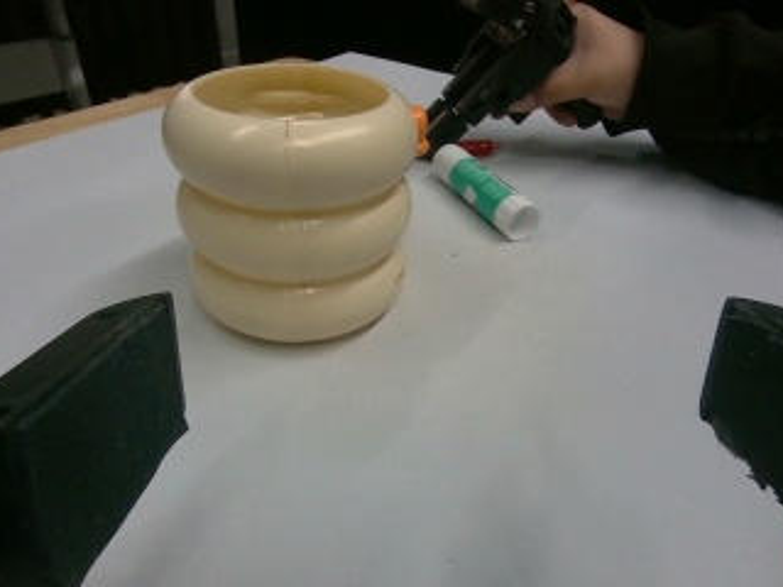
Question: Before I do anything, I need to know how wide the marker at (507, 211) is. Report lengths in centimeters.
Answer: 2.4

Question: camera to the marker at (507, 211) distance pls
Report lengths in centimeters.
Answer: 31.7

